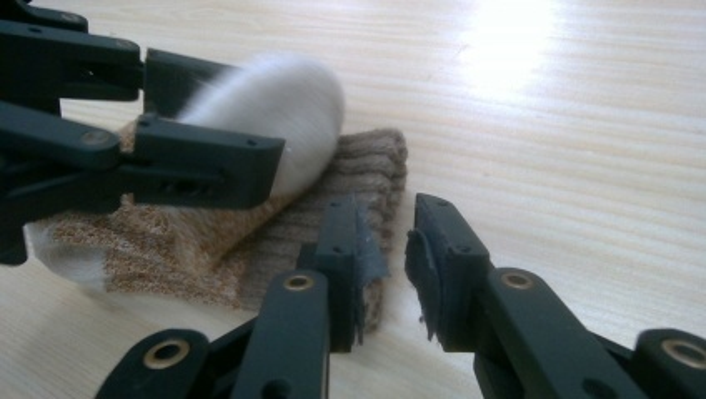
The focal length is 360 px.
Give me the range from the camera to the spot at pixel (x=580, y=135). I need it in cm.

18.4

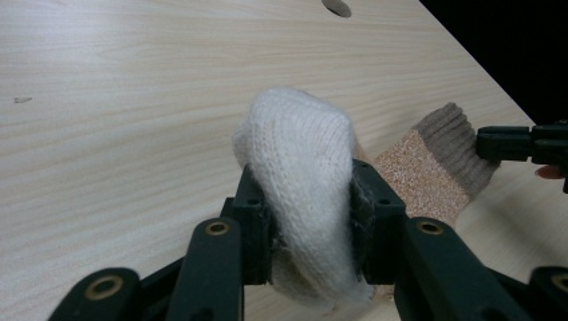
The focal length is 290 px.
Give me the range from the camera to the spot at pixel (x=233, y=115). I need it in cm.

23.7

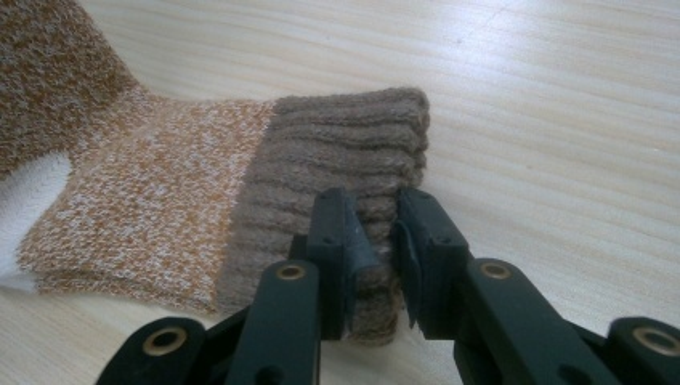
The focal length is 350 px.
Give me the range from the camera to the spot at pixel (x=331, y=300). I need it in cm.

7.6

